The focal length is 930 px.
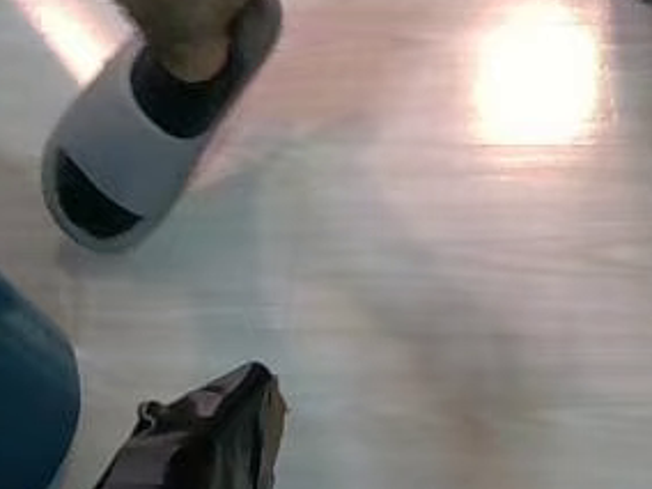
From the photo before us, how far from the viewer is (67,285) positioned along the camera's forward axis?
78.8 cm

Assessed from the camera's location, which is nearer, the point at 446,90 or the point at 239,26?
the point at 239,26

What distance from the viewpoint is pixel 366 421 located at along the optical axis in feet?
2.269

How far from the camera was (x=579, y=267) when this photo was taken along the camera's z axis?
701 mm

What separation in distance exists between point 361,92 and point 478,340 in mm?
244

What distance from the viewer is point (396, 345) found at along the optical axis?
709mm

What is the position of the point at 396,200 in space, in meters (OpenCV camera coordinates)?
(0.058, -0.035, 0.756)

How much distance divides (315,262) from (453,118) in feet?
0.551

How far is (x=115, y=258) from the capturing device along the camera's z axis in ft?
2.588

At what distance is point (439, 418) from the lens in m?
0.680

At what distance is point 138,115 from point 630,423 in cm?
41.8

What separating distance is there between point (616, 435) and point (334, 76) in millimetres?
386

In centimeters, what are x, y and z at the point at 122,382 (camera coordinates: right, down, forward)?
(-15.4, 10.8, 74.5)

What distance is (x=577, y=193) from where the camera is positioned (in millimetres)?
726

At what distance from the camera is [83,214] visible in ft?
2.470

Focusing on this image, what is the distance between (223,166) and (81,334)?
0.581 feet

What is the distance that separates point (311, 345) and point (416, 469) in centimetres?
12.7

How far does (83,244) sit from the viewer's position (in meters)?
0.778

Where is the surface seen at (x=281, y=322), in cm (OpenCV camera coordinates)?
(-3.3, 6.2, 73.6)

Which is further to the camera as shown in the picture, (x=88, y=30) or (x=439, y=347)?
(x=88, y=30)
